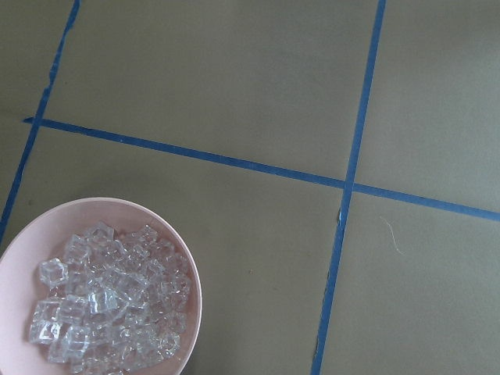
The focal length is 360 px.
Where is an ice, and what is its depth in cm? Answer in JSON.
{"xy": [52, 269], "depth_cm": 39.0}
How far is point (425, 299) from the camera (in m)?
0.422
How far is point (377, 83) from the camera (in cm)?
46.6
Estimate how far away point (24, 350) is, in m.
0.360
